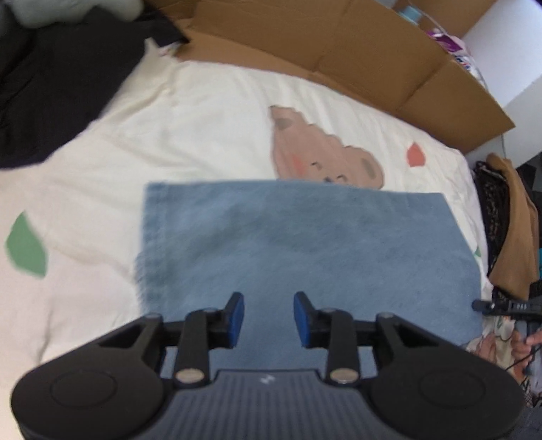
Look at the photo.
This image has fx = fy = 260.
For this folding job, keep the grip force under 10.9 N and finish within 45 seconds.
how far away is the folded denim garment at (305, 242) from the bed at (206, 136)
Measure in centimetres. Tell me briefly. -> Roughly 18.3 cm in a straight line.
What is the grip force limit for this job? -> The grip force must stay under 10.9 N.
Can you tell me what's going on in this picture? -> A black gripper is held over a blue-grey piece of fabric spread on a pale, patterned surface, with a cardboard box behind it and a person's hand at the right edge.
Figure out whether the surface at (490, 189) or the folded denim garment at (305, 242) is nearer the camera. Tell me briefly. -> That would be the folded denim garment at (305, 242).
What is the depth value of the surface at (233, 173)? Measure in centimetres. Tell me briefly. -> Looks like 30.3 cm.
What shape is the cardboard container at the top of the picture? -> Boxy, with straight edges
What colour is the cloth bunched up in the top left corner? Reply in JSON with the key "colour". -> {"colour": "black"}
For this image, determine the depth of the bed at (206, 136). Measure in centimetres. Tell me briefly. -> Estimated at 31.6 cm.
